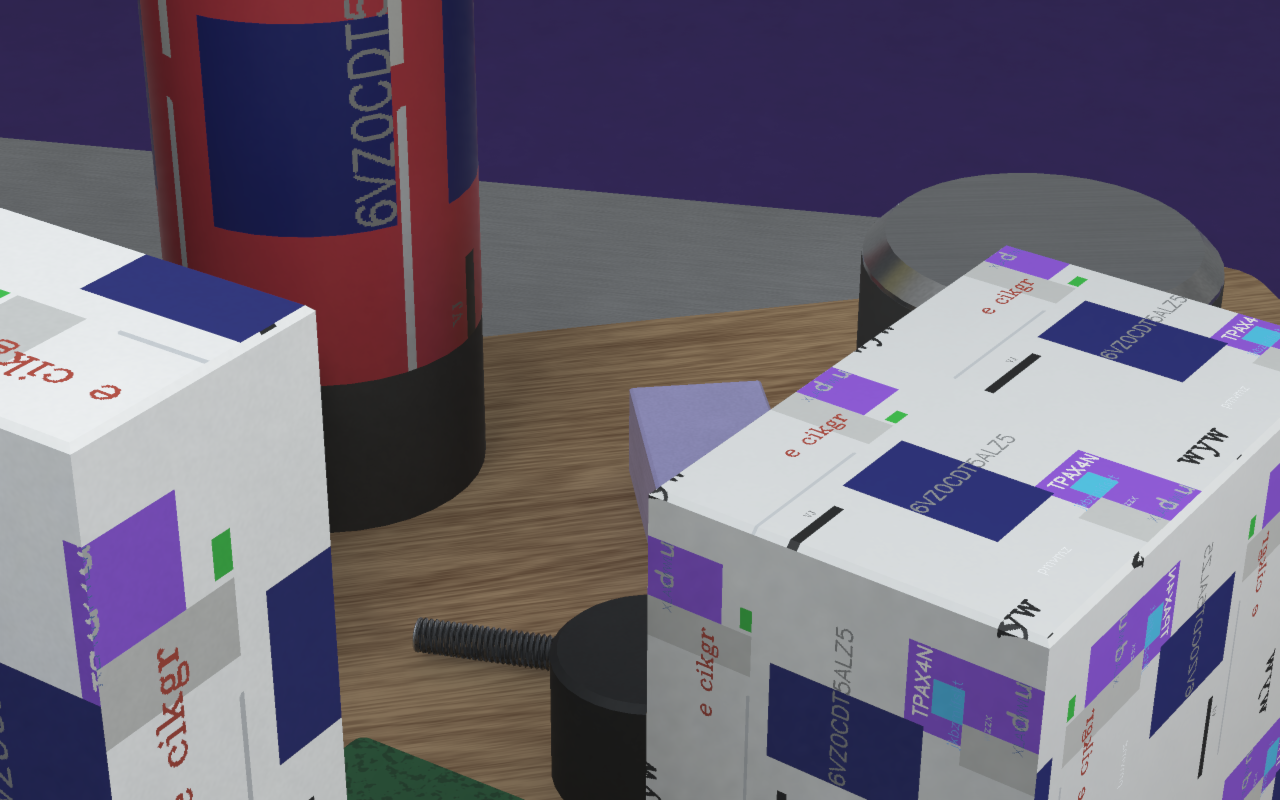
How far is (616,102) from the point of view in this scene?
2.83m

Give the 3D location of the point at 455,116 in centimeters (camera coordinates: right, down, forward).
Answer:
(-4.2, -6.5, 56.8)

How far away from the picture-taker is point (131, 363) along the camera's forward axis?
26.8 cm

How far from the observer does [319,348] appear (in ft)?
1.88

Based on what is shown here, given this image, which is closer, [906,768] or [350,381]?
[906,768]

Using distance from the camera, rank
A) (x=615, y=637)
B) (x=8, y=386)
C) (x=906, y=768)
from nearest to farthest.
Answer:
(x=8, y=386) < (x=906, y=768) < (x=615, y=637)

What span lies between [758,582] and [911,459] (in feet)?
0.09

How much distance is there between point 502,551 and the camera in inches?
23.21

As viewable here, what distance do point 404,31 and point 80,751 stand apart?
0.30 m

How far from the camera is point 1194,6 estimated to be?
3114 millimetres

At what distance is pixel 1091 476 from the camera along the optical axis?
31.6 centimetres

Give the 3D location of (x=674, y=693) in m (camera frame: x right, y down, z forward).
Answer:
(0.004, 0.038, 0.324)

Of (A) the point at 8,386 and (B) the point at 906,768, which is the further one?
(B) the point at 906,768

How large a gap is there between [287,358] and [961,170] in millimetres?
2426

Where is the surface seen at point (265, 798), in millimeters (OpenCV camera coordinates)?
(-45, 48, 299)

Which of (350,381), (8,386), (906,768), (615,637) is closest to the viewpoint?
(8,386)

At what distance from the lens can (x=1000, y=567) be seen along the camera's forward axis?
0.975ft

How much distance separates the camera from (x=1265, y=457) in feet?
1.07

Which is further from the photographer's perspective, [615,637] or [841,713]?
[615,637]

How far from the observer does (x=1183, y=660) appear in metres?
0.32

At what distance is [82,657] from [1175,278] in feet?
0.78

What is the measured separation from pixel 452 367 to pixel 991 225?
0.17 metres

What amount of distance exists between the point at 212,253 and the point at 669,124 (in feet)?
7.30
